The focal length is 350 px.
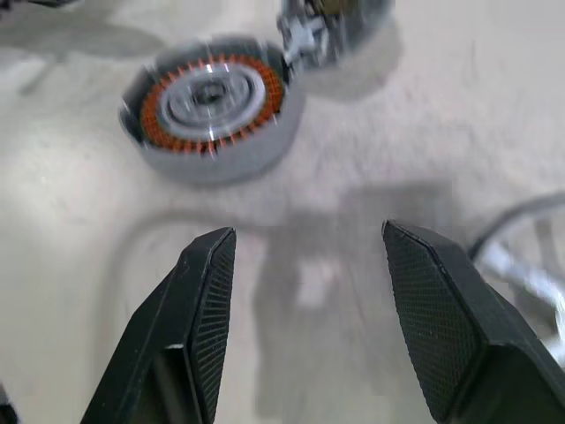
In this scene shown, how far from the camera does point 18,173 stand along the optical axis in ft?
0.690

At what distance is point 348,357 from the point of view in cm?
13.4

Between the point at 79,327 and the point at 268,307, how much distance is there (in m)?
0.087

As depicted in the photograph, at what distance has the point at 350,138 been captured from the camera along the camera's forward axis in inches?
7.45

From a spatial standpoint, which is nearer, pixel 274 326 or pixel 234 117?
pixel 274 326

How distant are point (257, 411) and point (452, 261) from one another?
0.096 metres

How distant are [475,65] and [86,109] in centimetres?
25.0

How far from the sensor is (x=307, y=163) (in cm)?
18.4

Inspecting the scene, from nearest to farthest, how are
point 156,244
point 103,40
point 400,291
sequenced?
point 400,291
point 156,244
point 103,40

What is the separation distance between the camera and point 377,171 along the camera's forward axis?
0.176 meters

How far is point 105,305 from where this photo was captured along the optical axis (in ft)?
0.523

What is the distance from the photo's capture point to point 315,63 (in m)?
0.168

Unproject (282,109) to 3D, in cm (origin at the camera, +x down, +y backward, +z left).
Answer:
(-4.9, -16.7, -0.2)

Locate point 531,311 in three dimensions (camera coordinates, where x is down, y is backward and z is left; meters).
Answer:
(0.039, -0.133, -0.098)

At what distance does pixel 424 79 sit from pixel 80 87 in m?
0.232

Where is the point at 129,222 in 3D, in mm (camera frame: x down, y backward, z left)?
(5, -181, 78)

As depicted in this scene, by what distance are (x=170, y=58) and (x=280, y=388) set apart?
18.7 cm

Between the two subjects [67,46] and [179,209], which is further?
[67,46]

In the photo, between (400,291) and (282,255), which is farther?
(282,255)

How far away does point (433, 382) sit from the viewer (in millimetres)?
74

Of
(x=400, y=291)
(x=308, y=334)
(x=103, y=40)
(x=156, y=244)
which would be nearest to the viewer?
(x=400, y=291)

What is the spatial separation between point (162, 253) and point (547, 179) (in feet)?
0.609

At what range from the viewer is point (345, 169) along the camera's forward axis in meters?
0.179
